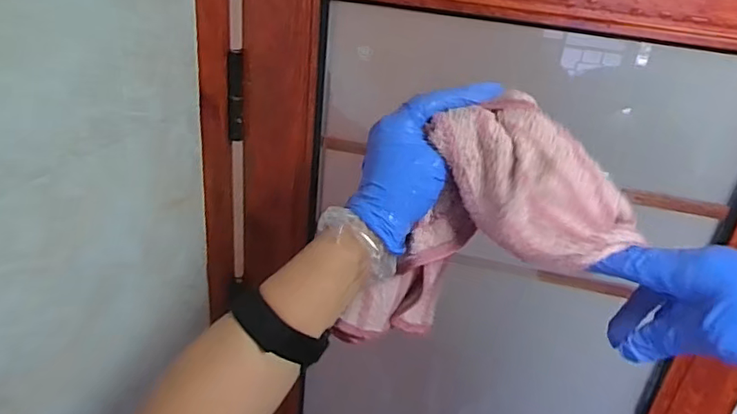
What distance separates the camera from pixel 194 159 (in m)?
0.623

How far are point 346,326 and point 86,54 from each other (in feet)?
0.984

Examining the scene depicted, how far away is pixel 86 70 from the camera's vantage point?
1.441 feet

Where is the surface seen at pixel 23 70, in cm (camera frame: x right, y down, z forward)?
(-24.3, -9.6, 38.7)

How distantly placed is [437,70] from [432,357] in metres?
0.461

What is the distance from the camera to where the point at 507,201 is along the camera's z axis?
36.6cm

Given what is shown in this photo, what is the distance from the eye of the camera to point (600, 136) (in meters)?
0.837

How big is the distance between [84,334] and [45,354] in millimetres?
47

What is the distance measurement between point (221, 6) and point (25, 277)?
1.041ft

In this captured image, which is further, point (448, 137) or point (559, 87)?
point (559, 87)

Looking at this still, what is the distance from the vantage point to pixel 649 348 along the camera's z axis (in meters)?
0.336

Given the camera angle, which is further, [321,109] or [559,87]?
[559,87]

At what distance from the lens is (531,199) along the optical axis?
1.209 feet

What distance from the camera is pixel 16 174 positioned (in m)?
0.407

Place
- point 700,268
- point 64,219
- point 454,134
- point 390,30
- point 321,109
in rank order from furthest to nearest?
point 390,30, point 321,109, point 64,219, point 454,134, point 700,268

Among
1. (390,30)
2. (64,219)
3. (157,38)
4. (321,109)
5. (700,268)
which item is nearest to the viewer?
(700,268)

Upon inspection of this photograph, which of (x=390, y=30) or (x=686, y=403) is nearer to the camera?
(x=686, y=403)

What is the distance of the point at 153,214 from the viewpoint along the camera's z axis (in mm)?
573

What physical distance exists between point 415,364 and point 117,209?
56.5 cm

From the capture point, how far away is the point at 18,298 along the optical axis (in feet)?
1.413

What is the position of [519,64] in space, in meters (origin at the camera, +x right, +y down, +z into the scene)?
(0.224, -0.211, 0.814)

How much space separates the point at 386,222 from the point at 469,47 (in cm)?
50.2

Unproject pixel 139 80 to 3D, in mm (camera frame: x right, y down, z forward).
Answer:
(-208, -115, 501)
